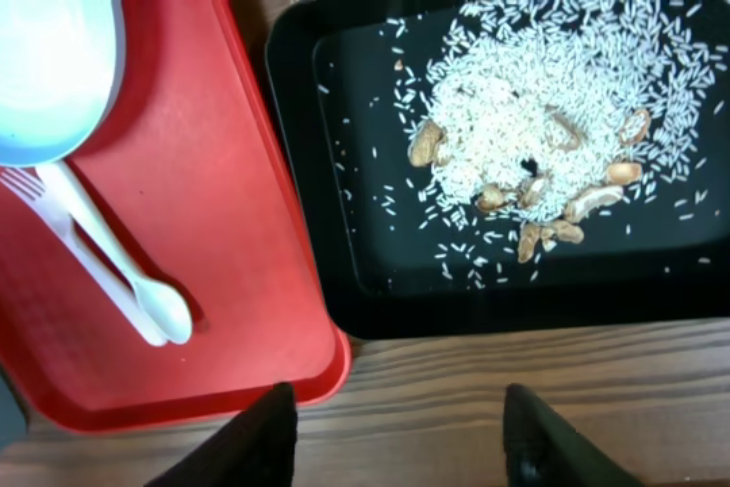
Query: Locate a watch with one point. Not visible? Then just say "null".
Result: null
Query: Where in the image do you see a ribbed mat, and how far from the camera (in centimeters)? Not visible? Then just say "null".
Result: null
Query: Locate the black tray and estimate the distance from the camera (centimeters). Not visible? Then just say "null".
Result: (296,163), 23.6 cm
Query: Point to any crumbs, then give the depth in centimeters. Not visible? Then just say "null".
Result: (538,123), 23.8 cm
